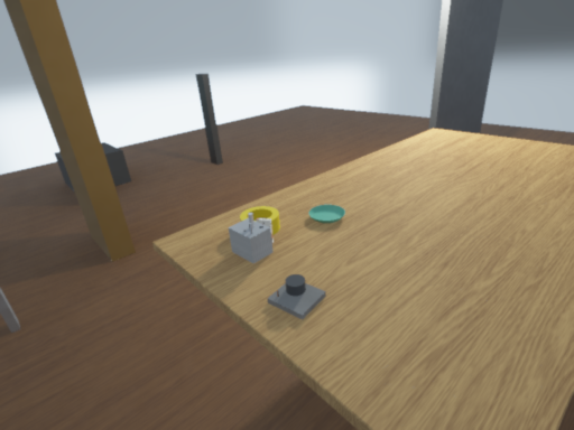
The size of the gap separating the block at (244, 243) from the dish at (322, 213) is 18.6 cm.
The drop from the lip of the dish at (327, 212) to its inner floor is 1.4 cm.
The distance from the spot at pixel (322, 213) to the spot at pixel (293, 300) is 42.6 cm.
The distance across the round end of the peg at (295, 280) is 4.3 cm.
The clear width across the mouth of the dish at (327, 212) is 10.9 cm.
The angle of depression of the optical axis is 26°.
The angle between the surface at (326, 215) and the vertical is 86°.
